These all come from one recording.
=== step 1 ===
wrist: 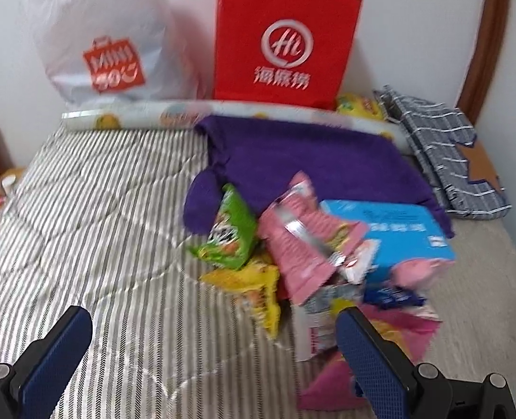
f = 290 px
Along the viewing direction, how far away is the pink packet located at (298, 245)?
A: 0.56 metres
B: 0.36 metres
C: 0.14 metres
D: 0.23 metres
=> D
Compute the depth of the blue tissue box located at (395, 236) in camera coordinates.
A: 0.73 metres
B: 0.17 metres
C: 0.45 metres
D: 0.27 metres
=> D
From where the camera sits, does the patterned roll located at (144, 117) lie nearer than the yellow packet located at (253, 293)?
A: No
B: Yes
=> A
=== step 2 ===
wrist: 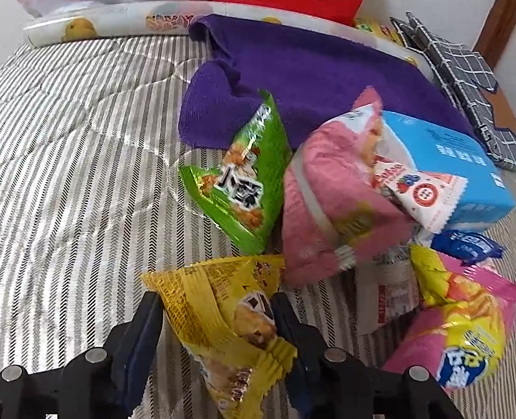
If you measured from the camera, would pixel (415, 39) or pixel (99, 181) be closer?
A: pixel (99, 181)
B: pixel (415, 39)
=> A
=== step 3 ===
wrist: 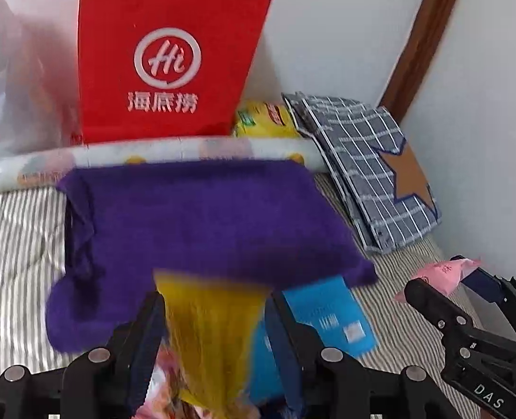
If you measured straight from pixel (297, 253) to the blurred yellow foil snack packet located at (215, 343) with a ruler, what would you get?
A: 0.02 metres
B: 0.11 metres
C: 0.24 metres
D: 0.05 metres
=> C
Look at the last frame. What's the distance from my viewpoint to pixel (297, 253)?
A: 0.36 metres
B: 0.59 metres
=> A
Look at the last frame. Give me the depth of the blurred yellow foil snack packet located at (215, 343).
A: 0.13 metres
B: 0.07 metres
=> A
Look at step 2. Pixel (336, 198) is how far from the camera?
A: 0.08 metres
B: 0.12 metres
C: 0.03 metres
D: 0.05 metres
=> B
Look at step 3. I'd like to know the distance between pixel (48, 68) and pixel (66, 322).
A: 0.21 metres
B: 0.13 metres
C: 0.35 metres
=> C
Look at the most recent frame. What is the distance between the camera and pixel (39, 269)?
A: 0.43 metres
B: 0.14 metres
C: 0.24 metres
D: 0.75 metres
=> C
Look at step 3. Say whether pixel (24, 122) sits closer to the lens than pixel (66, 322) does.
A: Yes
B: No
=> B
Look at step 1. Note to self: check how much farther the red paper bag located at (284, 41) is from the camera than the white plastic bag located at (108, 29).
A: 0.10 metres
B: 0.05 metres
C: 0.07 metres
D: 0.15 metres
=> A
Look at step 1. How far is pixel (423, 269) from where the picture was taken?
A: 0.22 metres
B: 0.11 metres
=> A
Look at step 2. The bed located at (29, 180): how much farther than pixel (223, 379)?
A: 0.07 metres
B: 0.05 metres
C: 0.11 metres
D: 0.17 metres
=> A
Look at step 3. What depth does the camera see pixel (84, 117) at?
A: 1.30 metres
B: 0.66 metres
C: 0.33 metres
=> C
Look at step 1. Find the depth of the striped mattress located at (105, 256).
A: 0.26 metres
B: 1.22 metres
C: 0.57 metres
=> A
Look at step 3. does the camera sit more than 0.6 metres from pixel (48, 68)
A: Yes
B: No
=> B
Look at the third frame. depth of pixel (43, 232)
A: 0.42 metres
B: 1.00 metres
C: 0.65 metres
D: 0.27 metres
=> D
